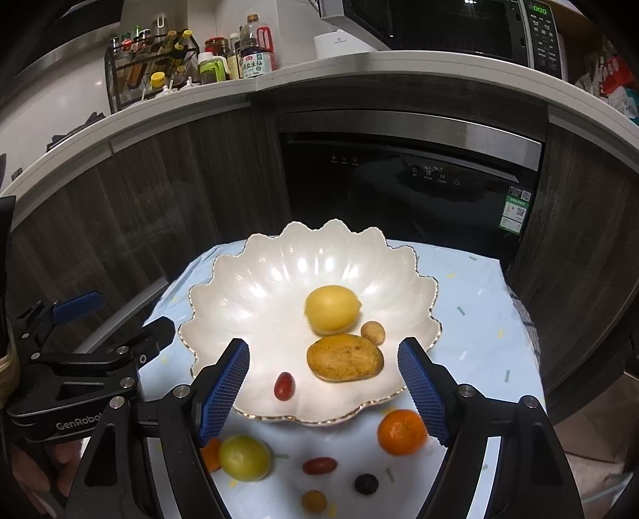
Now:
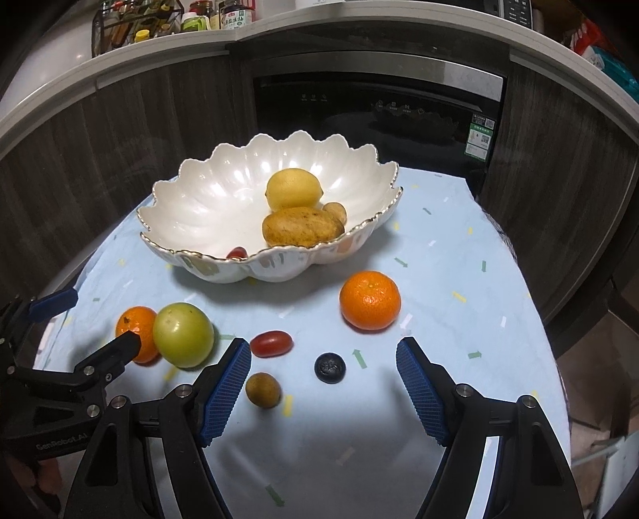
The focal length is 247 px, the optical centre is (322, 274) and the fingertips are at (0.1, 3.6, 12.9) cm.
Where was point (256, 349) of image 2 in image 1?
[305, 469]
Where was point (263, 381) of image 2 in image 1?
[313, 496]
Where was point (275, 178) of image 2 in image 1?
[314, 300]
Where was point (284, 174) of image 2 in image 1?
[323, 295]
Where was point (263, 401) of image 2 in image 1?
[313, 509]
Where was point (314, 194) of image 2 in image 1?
[353, 315]
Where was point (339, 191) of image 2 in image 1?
[377, 297]
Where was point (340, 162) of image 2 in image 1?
[377, 263]
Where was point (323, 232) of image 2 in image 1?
[365, 368]
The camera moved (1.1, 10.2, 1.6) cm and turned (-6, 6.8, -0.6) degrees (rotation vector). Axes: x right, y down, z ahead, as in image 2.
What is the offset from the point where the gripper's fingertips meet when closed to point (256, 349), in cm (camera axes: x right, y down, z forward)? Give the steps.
Same point in image 1: (305, 469)
Lens distortion: too large to triangulate
Depth by eye ≈ 16.3 cm
Right of the camera ≈ -4.7 cm
Down from the camera ≈ 5.3 cm
Offset = (right, down, depth) - fingertips = (-4.7, 5.3, 16.3) - (0.1, 3.6, 12.9) = (-4.8, 1.7, 3.4) cm
Between the fingers? no
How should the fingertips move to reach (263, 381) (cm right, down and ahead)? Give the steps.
Same point in image 1: (313, 496)
Lens distortion: too large to triangulate
Depth by eye ≈ 13.9 cm
Right of the camera ≈ -3.7 cm
Down from the camera ≈ 6.6 cm
Offset = (right, down, depth) - fingertips = (-3.7, 6.6, 13.9) - (0.1, 3.6, 12.9) = (-3.8, 3.0, 1.0) cm
Between the fingers? no
